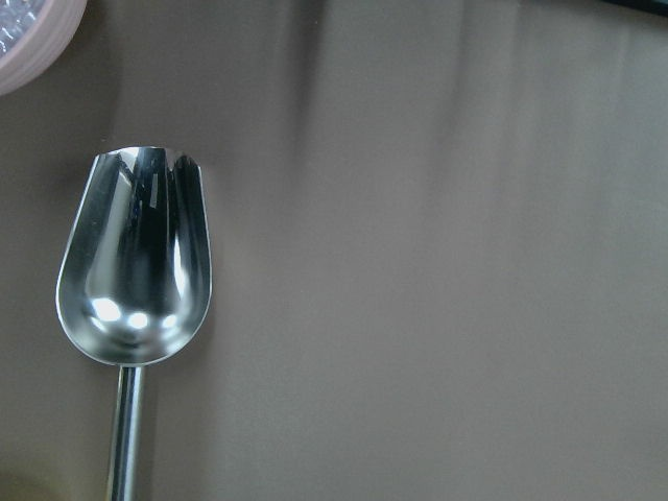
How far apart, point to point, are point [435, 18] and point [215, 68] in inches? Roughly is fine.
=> 6
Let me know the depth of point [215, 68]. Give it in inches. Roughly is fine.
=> 13
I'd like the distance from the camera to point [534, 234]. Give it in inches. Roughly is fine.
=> 14
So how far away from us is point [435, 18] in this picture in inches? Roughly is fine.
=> 14
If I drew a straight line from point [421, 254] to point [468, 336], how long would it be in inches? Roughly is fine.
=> 3
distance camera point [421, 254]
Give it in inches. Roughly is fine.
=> 14
